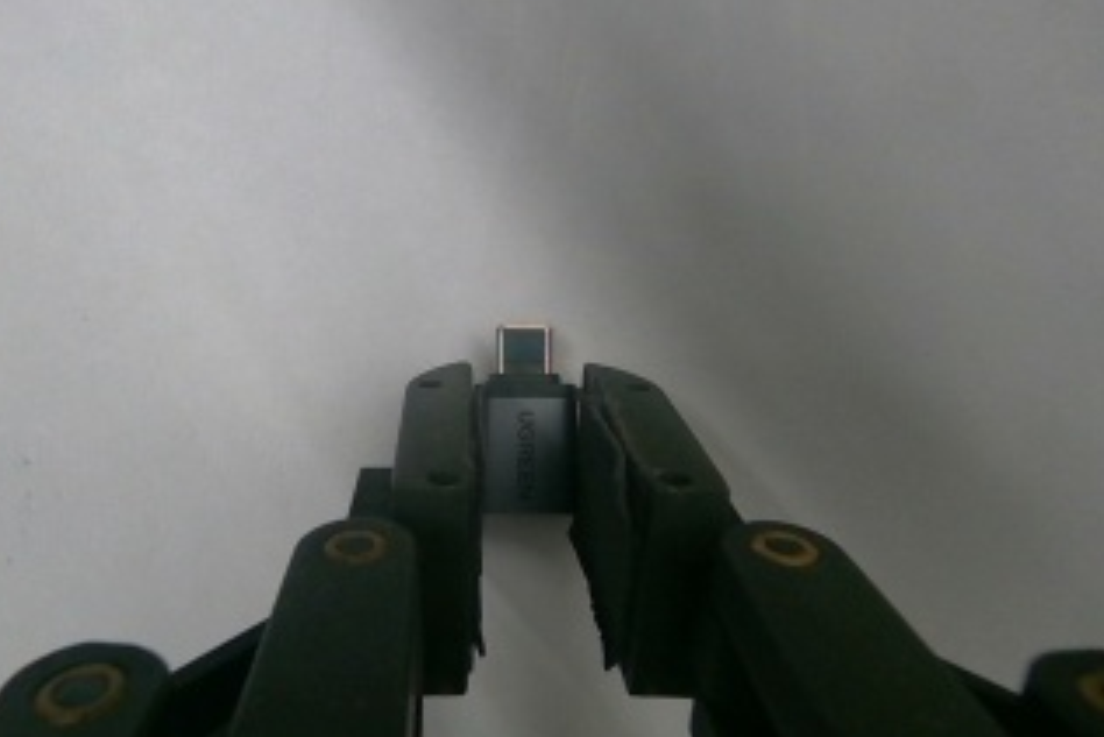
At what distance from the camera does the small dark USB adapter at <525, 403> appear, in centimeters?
9.4 centimeters
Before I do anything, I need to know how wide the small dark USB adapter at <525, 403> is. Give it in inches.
0.4 inches
